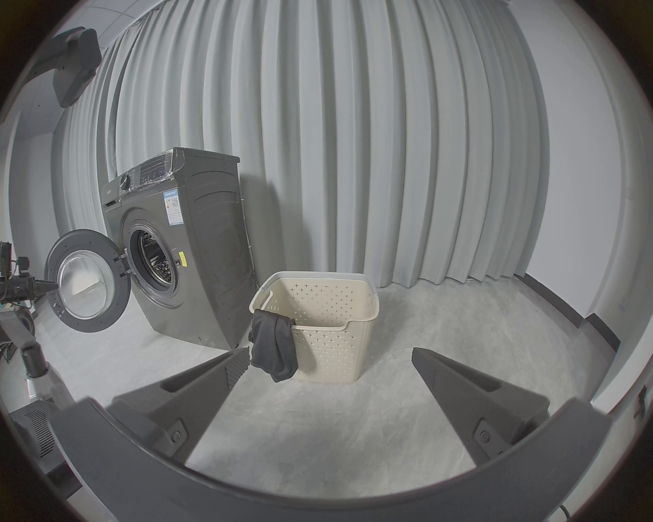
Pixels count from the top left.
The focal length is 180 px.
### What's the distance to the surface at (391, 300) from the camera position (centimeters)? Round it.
108 cm

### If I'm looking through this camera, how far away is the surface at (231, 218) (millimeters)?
727 mm

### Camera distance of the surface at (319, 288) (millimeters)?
710 mm

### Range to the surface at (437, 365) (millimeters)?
73 mm

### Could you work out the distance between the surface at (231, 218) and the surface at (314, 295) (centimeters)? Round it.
51 cm

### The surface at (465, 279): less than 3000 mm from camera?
yes

